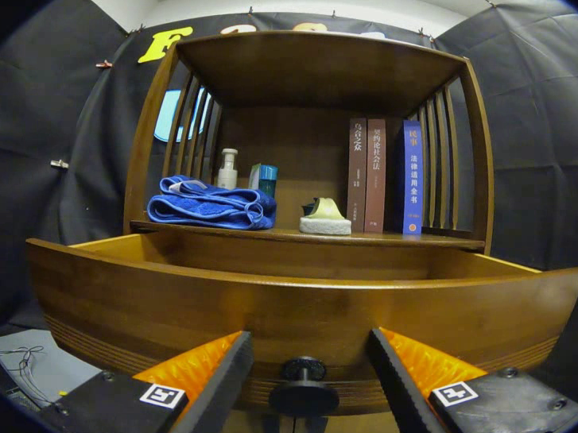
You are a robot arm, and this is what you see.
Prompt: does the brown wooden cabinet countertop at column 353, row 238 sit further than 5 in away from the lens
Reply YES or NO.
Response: YES.

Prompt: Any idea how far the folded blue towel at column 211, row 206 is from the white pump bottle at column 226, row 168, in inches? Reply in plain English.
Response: The distance separating the folded blue towel at column 211, row 206 and the white pump bottle at column 226, row 168 is roughly 9.5 in.

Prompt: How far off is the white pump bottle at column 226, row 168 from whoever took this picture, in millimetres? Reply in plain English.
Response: Measured from the camera, the white pump bottle at column 226, row 168 is 558 mm away.

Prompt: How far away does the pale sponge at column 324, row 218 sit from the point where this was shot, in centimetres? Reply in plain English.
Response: The estimated depth of the pale sponge at column 324, row 218 from the camera is 35.9 cm.

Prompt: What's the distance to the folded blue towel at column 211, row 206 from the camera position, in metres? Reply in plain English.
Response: Seen from the camera, the folded blue towel at column 211, row 206 lies at a depth of 0.345 m.

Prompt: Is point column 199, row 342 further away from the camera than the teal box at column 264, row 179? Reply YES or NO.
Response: NO.

